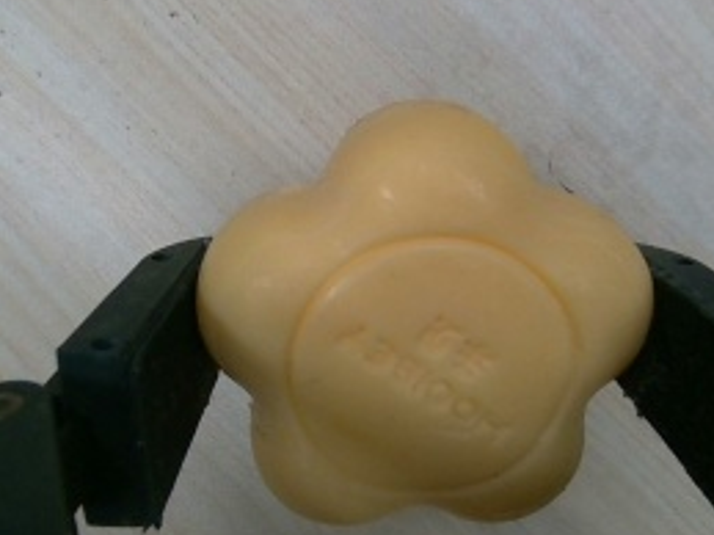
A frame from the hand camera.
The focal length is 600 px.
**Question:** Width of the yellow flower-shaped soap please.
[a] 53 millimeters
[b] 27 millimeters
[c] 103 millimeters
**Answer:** [a]

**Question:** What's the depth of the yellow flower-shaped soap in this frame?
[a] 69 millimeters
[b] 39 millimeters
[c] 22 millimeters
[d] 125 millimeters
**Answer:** [a]

